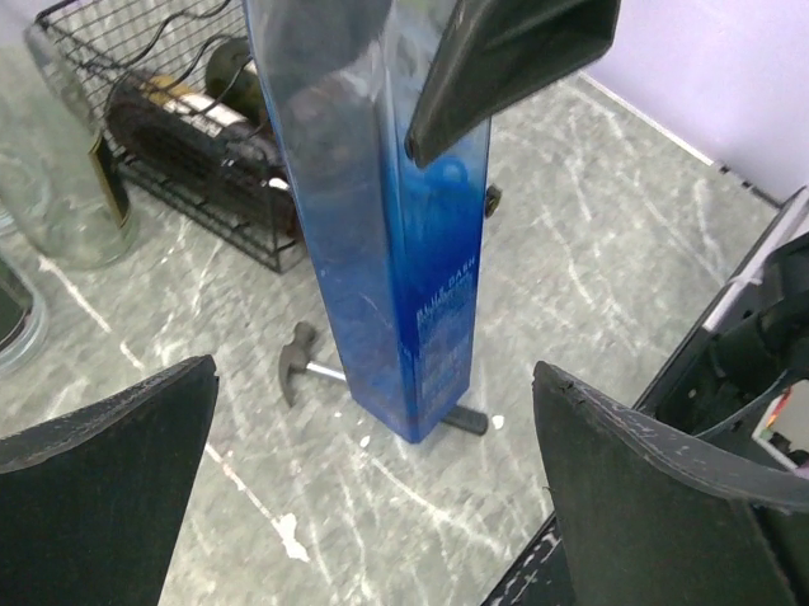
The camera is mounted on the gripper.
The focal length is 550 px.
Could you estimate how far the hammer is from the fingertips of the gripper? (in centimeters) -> 28.7
